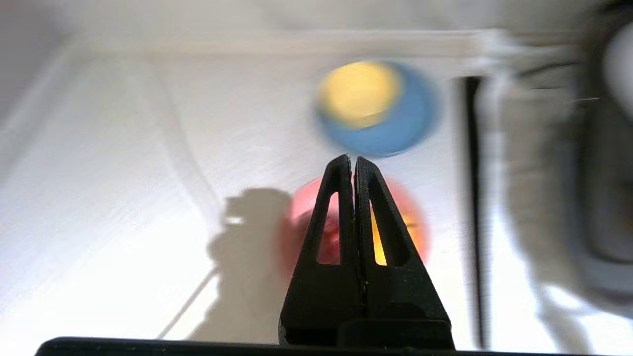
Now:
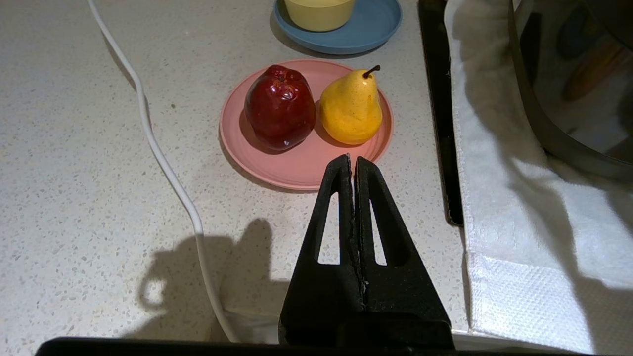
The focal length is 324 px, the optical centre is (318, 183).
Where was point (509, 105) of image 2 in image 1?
[546, 217]
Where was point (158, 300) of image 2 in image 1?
out of view
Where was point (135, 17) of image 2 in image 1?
[196, 120]
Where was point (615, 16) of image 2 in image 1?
out of view
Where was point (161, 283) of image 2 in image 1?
out of view
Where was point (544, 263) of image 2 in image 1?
out of view
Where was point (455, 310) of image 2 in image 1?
out of view
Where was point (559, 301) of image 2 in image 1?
out of view
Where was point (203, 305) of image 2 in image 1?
out of view
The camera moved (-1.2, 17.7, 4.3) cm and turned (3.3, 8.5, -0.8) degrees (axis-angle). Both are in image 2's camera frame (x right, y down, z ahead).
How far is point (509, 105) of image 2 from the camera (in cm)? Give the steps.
Same point in image 1: (546, 217)
Lens distortion: small
Without the rotation = (546, 217) rotated by (-3.3, -8.5, 0.8) degrees = (481, 235)
Shift in y = 235 - 105 = 130 px
Pixels from centre = 235 - 183 = 52 px
Depth = (focal length * move down - pixels from centre * move ahead) / shift = (324 * 17.7 - 52 * 4.3) / 130 = (5734.8 - 223.6) / 130 = 5511.2 / 130 = 42.4 cm
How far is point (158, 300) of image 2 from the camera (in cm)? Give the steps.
Same point in image 1: out of view, so can't triangulate
Depth by eye: about 28.6 cm
